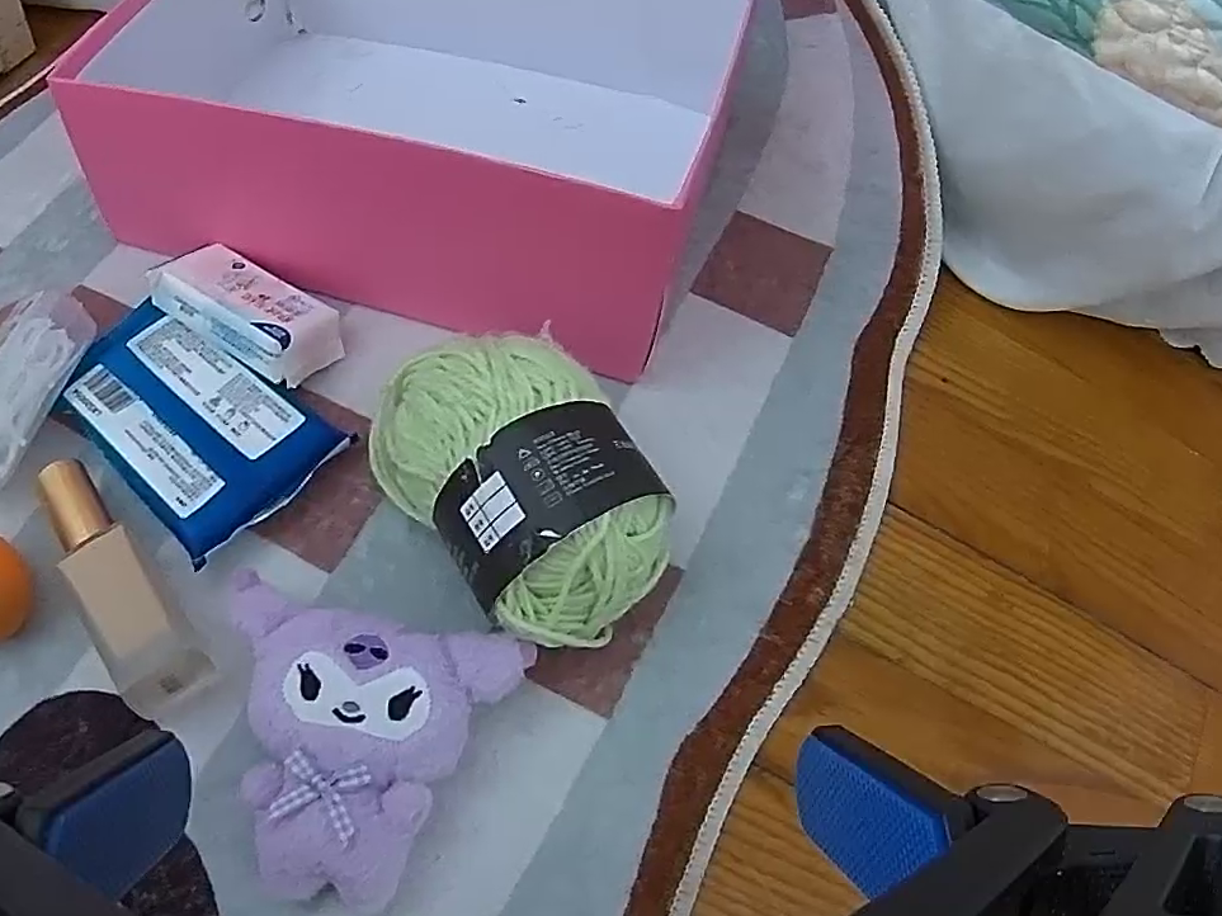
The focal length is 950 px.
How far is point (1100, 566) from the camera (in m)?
0.373
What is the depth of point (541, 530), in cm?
29.1
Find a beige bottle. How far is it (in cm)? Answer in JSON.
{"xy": [154, 655], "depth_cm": 31.3}
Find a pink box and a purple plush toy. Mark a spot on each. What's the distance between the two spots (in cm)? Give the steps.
Pink box: at (442, 111), depth ~ 48.4 cm
Purple plush toy: at (364, 707), depth ~ 29.8 cm
Offset in the image plane ~ 28.6 cm
Depth offset = 48.4 - 29.8 = 18.6 cm
Total distance = sqrt(offset in the image plane**2 + depth offset**2) = sqrt(28.6**2 + 18.6**2) = 34.1 cm
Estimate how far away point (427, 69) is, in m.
0.502
